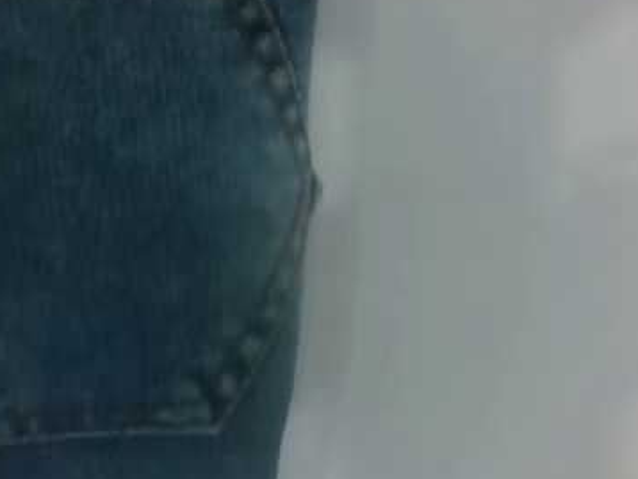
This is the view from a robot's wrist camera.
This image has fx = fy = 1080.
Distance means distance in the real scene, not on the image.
distance from the spot at pixel (321, 16) to the spot at pixel (129, 18) is roughly 4.9 cm
The spot at pixel (129, 18) has a depth from the camera of 26.0 cm.
The spot at pixel (405, 196) has a depth from the camera of 28.9 cm.
